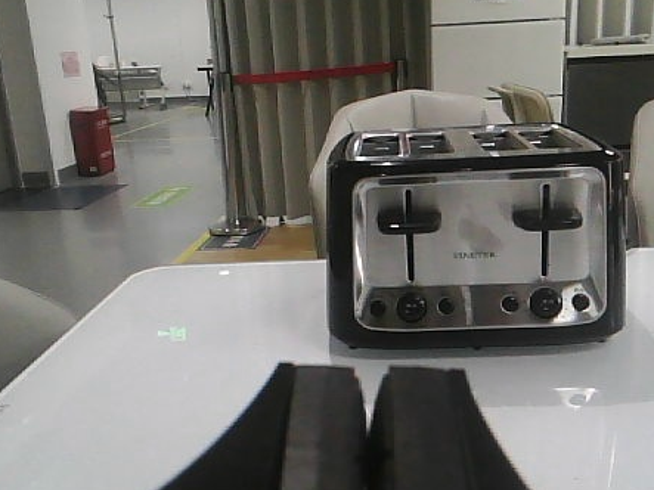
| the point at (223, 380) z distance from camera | 626 mm |
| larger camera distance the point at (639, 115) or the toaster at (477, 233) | the point at (639, 115) |
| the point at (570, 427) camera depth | 509 mm |
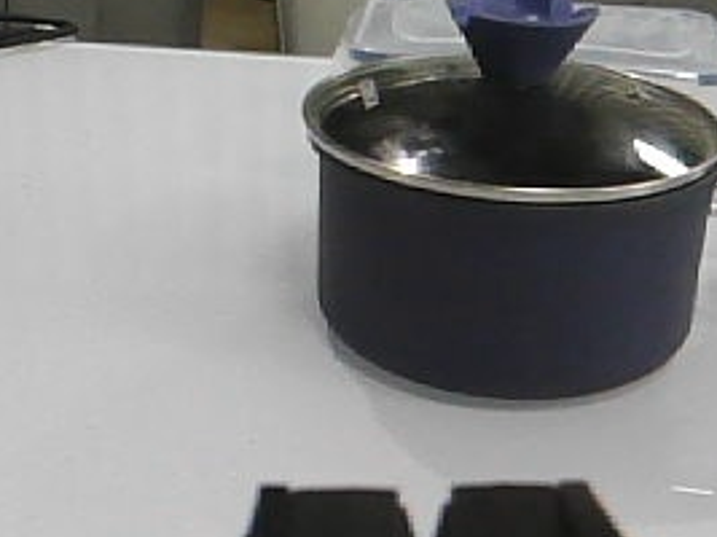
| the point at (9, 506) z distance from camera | 439 mm |
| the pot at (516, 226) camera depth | 465 mm |
